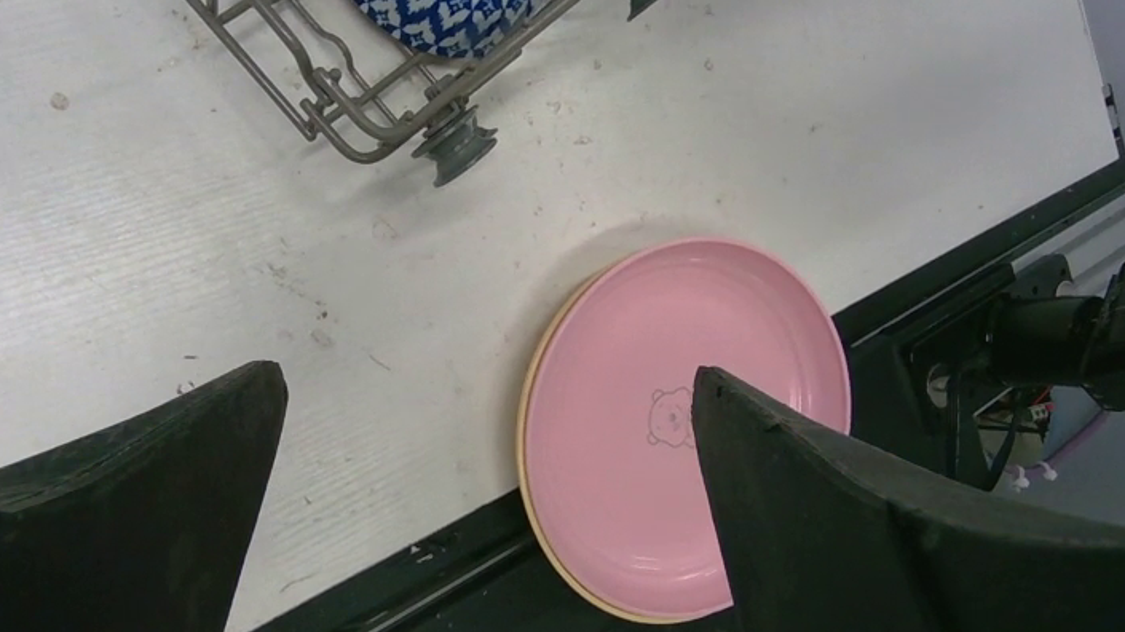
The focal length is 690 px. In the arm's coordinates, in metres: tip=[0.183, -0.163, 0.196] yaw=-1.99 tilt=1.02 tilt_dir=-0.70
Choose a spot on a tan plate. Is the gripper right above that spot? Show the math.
Tan plate: at (615, 610)
Spot straight below the gripper: (332, 361)
Gap right in the picture ≈ 0.137 m
Gap up in the picture ≈ -0.123 m
Picture right, in the arm's axes = (cos(yaw), sin(yaw)) = (cos(-1.99), sin(-1.99)) = (-0.407, -0.913)
Picture up, in the arm's axes = (-sin(yaw), cos(yaw)) = (0.913, -0.407)
Move = gap right * picture right + gap up * picture up = 0.137 * (-0.407, -0.913) + (-0.123) * (0.913, -0.407) = (-0.168, -0.075) m
Goal = tip + move = (0.183, -0.163) + (-0.168, -0.075) = (0.015, -0.238) m
Length of the move = sqrt((-0.168)^2 + (-0.075)^2) = 0.184 m
Lined up (within 0.02 m)? 0.184 >= 0.02, so no
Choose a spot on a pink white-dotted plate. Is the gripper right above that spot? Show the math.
Pink white-dotted plate: at (699, 305)
Spot straight below the gripper: (332, 361)
Gap right in the picture ≈ 0.196 m
Gap up in the picture ≈ 0.032 m
Picture right, in the arm's axes = (cos(yaw), sin(yaw)) = (cos(-1.99), sin(-1.99)) = (-0.407, -0.913)
Picture up, in the arm's axes = (-sin(yaw), cos(yaw)) = (0.913, -0.407)
Move = gap right * picture right + gap up * picture up = 0.196 * (-0.407, -0.913) + 0.032 * (0.913, -0.407) = (-0.051, -0.192) m
Goal = tip + move = (0.183, -0.163) + (-0.051, -0.192) = (0.132, -0.355) m
Length of the move = sqrt((-0.051)^2 + (-0.192)^2) = 0.199 m
Lined up (within 0.02 m)? 0.199 >= 0.02, so no
